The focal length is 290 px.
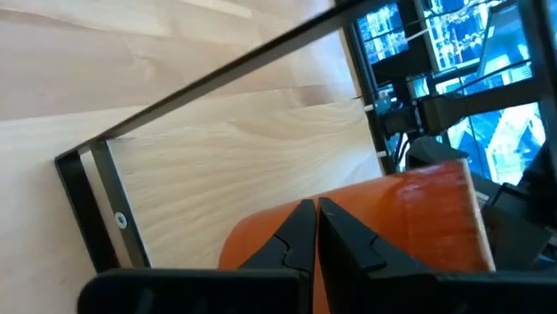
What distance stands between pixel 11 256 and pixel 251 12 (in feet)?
0.99

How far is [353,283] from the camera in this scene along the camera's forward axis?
6.0 cm

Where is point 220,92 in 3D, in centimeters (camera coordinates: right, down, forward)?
(-5.1, -5.6, 25.6)

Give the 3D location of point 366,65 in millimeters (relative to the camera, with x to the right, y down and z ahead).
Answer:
(202, -210, 661)

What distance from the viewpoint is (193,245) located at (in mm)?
146

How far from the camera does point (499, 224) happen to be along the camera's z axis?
15.3 centimetres

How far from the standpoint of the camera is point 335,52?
1.811 ft

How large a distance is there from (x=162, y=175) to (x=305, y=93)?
294 mm

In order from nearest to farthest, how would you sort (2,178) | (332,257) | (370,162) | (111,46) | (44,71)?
(332,257) < (2,178) < (44,71) < (111,46) < (370,162)

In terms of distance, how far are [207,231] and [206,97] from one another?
0.13 meters

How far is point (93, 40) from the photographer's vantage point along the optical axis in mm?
170

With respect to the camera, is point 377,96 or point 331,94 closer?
point 331,94

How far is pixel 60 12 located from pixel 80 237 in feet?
0.40

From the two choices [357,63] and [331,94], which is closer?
[331,94]

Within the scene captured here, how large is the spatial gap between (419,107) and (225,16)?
0.45 meters

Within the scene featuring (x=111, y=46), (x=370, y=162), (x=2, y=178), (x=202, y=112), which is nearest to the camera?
(x=2, y=178)

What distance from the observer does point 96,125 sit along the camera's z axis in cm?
16.2

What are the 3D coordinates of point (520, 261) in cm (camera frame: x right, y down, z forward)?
(12.5, 5.4, 14.5)

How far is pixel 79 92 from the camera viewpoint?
6.23 inches

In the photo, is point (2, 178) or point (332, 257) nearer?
point (332, 257)

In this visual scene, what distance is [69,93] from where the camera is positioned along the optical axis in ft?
0.51

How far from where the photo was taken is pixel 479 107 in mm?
509
